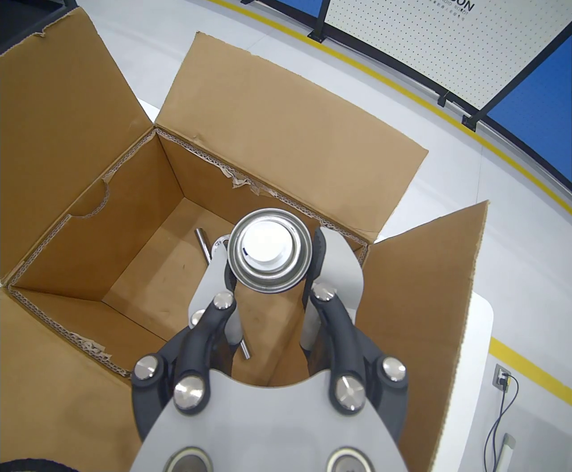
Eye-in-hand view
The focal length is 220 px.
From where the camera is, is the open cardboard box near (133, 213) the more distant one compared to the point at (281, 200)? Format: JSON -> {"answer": true}
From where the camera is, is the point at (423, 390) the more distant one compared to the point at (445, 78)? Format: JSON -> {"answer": false}
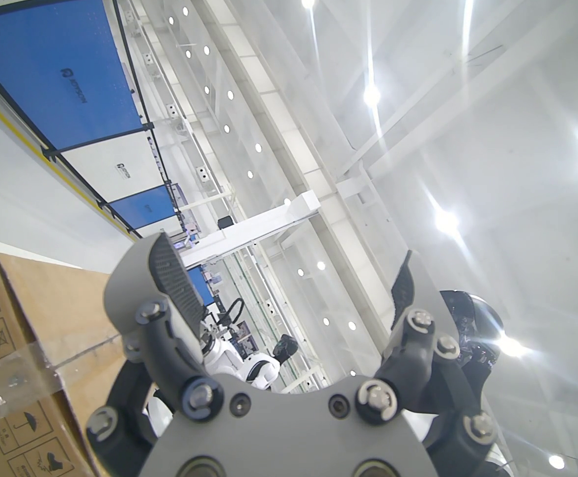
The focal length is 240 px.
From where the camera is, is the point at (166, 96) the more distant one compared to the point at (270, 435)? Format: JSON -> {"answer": true}
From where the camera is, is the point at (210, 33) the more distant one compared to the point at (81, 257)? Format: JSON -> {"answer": true}
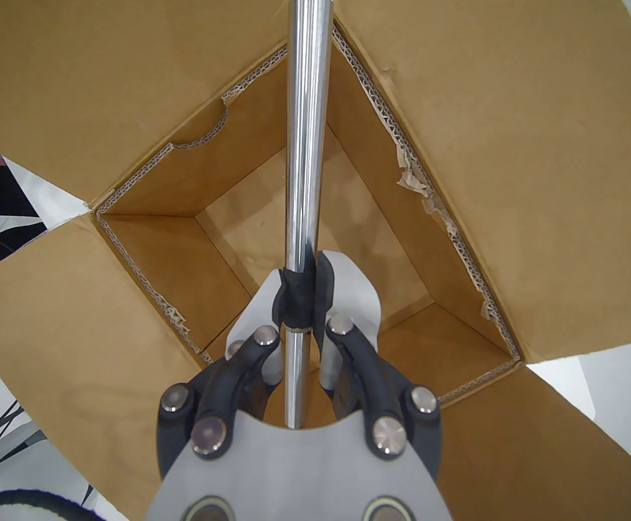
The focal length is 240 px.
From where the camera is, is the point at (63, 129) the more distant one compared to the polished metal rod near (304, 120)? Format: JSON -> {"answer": true}
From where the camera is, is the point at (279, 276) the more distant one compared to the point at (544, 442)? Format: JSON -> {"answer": false}
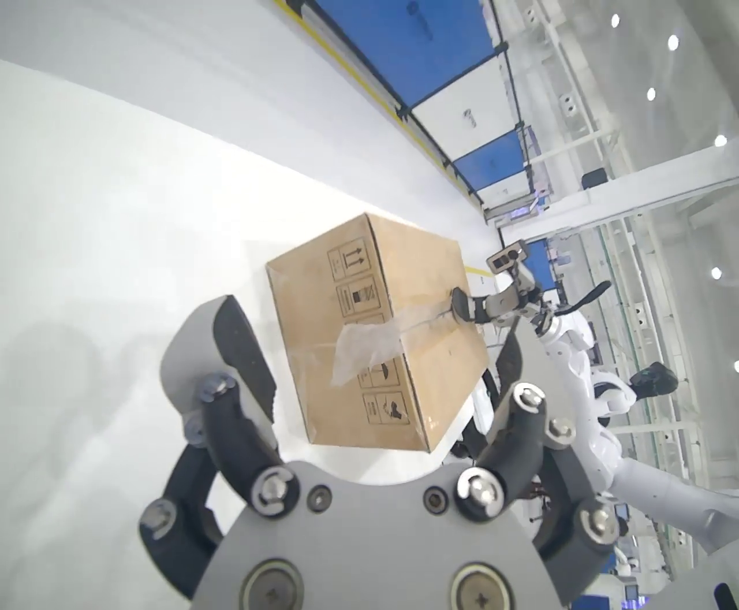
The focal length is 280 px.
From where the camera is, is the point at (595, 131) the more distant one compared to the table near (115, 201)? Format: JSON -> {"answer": true}
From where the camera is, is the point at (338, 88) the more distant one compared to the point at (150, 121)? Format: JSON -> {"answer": true}
